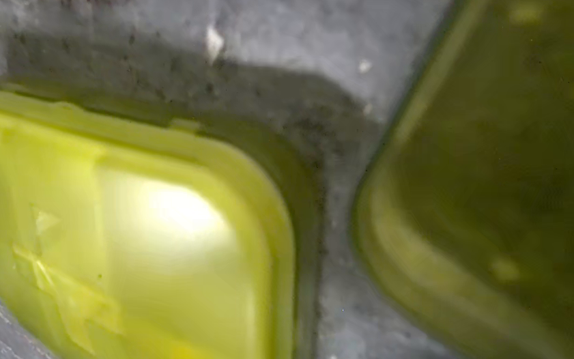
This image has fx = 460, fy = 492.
depth of the spot at (468, 337) (centimetres)	8.1
estimated 3D distance, the spot at (91, 125) to the spot at (169, 258) (centimetres)	2.7
the spot at (482, 128) depth estimate (centimetres)	6.8
the spot at (367, 332) depth (centimetres)	9.5
